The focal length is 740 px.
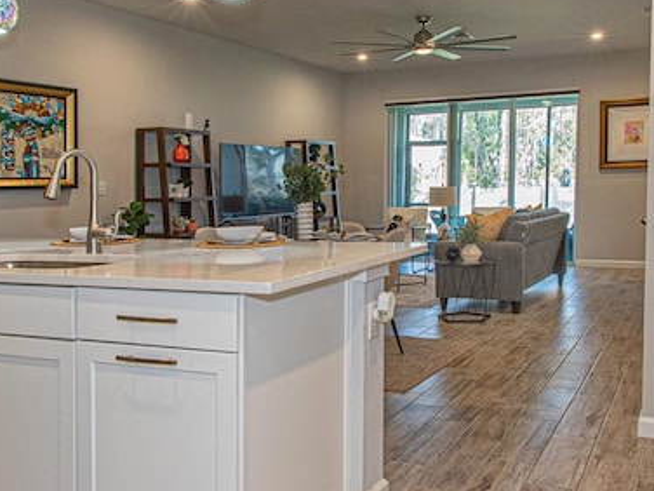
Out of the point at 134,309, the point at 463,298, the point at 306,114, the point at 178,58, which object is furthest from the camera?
the point at 306,114

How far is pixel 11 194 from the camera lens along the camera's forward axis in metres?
6.33

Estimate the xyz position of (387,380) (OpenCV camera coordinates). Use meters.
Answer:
(0.36, 0.79, 4.32)

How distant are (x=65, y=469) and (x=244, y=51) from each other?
7485mm

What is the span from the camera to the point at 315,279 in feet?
6.67

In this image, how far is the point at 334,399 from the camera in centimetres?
240

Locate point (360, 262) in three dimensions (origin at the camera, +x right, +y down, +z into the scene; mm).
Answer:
(110, 52, 2337)

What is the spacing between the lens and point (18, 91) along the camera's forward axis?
6236mm

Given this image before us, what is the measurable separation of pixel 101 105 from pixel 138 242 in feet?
13.4

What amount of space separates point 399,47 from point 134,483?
6.28 m

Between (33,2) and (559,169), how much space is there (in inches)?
269

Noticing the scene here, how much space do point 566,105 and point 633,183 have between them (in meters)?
1.48

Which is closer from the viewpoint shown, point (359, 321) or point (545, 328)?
point (359, 321)

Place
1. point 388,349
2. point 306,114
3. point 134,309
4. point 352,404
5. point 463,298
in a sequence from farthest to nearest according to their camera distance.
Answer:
point 306,114 → point 463,298 → point 388,349 → point 352,404 → point 134,309

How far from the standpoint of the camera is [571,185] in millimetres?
10036

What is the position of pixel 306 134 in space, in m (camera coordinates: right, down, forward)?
(-0.27, -1.56, 10.55)

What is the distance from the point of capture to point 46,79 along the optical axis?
652cm

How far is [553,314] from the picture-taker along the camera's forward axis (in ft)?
20.9

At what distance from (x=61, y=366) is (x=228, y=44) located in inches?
282

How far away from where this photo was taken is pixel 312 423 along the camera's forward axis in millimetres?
2268

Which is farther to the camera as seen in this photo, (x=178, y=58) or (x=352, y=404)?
(x=178, y=58)

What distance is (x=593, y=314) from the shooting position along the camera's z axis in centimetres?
632

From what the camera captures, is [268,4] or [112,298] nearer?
[112,298]
